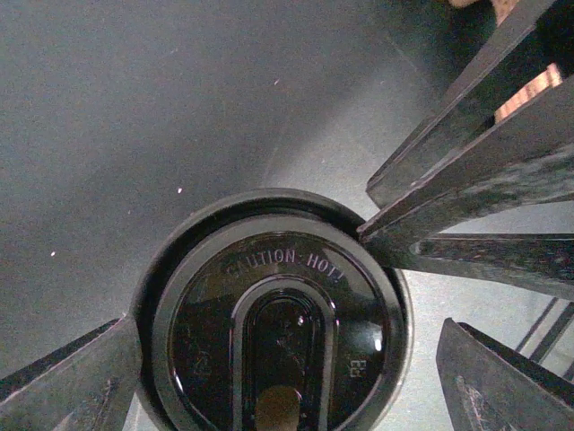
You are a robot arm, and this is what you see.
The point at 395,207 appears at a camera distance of 9.5 cm.
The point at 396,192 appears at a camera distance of 12.1 cm.
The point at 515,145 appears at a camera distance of 6.5 cm.
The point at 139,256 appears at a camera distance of 20.6 cm.
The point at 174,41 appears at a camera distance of 21.4 cm.
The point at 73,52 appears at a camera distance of 20.4 cm.
